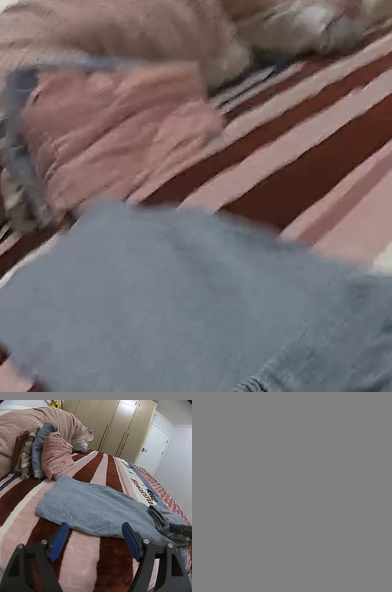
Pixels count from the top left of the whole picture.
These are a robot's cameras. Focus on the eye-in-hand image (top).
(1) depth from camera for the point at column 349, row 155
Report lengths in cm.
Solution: 38.8 centimetres.
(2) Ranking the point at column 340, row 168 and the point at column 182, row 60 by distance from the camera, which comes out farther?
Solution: The point at column 182, row 60.
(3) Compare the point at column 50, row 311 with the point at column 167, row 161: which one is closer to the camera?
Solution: The point at column 50, row 311.
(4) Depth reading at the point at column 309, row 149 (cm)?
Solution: 43.1 centimetres.
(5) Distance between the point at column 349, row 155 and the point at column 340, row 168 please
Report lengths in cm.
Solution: 3.0 centimetres.
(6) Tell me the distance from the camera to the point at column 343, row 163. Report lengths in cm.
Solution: 37.4 centimetres.
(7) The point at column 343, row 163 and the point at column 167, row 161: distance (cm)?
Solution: 23.5 centimetres.
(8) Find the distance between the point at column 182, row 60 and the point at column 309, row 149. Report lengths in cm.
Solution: 41.9 centimetres.
